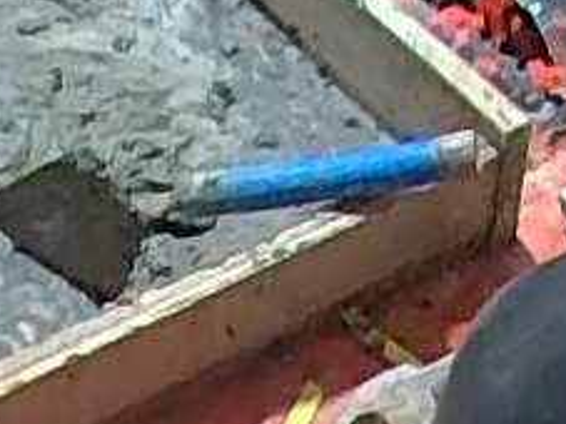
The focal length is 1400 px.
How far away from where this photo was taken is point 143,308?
768mm

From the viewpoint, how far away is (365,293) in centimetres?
86.9

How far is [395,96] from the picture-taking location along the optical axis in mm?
952

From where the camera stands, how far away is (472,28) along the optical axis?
1.04m

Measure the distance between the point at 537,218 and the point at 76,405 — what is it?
36.0 centimetres

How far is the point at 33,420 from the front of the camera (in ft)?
2.50

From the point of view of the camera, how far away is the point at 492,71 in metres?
1.03

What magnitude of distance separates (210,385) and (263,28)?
0.32m

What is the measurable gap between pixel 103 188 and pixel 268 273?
0.408ft

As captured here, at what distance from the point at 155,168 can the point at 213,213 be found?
0.10 m

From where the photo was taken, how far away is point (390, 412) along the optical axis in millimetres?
808

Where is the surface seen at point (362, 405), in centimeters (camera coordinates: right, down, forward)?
(4.6, 11.2, 81.8)

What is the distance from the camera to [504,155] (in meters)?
0.86

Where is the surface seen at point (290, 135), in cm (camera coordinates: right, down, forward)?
(0.5, -5.4, 100.1)

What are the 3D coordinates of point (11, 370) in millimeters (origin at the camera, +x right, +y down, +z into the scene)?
(-143, 83, 732)

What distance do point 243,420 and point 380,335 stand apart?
0.10m

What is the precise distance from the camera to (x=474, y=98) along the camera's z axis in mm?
889

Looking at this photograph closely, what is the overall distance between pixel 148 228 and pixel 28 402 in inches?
6.20
